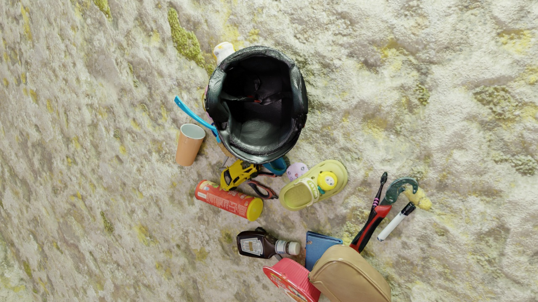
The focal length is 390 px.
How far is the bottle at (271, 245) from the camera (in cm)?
112.8
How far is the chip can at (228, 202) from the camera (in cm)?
117.2
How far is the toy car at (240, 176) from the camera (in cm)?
111.8
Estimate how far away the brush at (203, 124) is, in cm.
111.1
